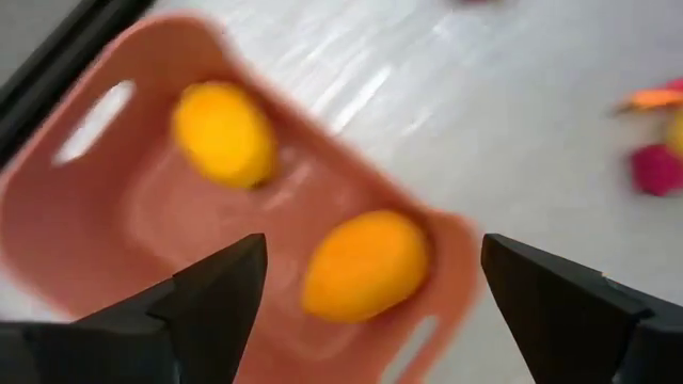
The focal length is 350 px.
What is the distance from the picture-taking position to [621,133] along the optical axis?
0.831ft

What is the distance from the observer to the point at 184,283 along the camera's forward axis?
0.242ft

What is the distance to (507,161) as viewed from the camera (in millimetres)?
246

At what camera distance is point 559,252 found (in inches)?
9.79

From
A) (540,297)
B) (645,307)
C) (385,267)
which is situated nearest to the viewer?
(645,307)

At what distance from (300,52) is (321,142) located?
0.255 ft

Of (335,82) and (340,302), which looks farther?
(335,82)

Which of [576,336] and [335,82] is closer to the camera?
[576,336]

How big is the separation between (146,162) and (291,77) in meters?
0.108

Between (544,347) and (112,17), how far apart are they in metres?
0.281

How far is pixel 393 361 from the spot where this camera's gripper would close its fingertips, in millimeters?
102

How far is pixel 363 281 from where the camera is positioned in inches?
7.26

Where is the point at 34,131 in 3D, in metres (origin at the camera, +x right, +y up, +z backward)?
(-0.199, 0.041, -0.219)

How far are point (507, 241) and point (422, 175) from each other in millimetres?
146

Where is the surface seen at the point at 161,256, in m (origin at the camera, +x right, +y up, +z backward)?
(-0.117, -0.039, -0.219)

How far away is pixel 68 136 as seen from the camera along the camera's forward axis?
160mm

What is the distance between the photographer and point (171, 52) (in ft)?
0.552

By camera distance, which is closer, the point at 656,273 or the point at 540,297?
the point at 540,297

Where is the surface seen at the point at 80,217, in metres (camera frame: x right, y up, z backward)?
(-0.142, -0.012, -0.184)

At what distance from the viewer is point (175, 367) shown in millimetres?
62

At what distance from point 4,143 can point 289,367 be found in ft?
0.739

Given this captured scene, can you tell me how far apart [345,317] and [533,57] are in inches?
8.81

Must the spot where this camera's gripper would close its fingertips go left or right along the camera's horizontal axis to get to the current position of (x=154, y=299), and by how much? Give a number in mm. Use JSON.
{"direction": "left", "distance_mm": 47}

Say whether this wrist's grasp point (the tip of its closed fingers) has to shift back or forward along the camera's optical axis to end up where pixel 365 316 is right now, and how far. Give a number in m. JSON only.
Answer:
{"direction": "forward", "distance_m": 0.082}

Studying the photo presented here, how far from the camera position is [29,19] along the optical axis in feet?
0.699

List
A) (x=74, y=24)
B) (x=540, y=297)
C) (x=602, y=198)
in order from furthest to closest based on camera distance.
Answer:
(x=602, y=198) → (x=74, y=24) → (x=540, y=297)

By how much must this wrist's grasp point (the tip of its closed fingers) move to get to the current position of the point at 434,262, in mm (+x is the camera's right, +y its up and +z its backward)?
(42, -20, -88)
